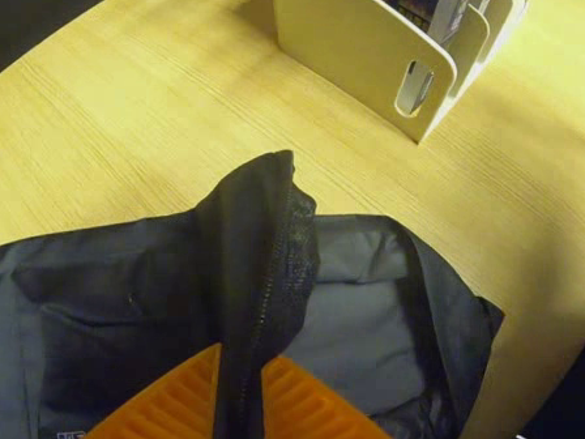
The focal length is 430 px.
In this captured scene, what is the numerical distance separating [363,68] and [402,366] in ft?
1.012

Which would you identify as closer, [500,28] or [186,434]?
[186,434]

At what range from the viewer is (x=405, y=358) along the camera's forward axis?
315 mm

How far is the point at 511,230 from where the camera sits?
1.263 ft

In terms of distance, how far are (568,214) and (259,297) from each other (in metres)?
0.407

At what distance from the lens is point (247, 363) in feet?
0.419

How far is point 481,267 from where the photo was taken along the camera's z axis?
371 millimetres

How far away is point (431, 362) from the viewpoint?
31.1 centimetres

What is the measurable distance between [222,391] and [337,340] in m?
0.217

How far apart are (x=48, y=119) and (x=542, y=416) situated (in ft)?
2.104

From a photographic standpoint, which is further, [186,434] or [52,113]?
[52,113]

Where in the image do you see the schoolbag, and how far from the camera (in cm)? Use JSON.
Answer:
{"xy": [126, 324], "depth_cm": 29.3}

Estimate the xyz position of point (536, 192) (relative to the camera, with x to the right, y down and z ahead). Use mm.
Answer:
(268, -27, 402)

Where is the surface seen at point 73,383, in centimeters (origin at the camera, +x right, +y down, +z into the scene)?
(-16.1, 14.8, 26.6)

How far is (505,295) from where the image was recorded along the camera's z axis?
36.1 centimetres

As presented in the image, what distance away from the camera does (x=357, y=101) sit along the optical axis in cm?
43.5

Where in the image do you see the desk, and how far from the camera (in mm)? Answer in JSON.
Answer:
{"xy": [126, 102], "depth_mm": 426}

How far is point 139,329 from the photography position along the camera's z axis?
293 millimetres

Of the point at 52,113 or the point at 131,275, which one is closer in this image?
the point at 131,275
